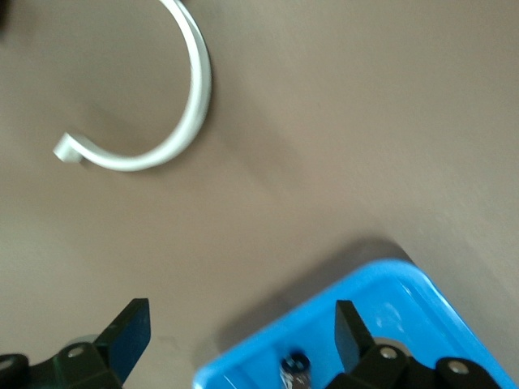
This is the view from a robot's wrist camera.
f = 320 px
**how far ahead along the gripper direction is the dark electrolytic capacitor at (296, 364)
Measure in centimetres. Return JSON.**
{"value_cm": 13.8}

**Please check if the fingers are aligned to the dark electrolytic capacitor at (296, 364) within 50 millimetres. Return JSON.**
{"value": false}

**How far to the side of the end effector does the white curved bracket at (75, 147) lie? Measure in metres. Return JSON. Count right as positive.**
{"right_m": -0.165}

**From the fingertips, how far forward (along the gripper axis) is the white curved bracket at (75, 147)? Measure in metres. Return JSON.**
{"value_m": 0.137}

